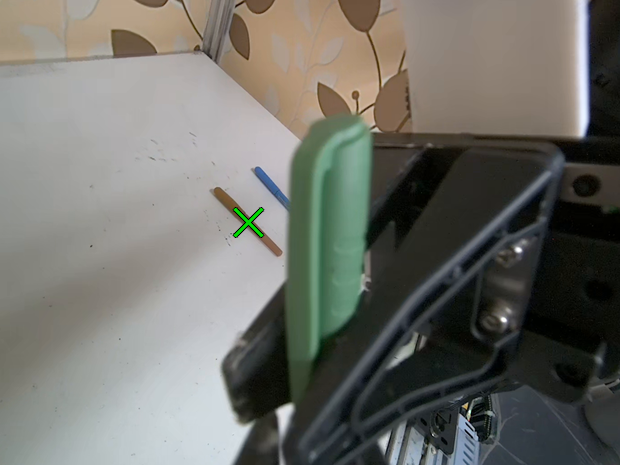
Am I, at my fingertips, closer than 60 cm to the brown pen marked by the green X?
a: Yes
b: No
a
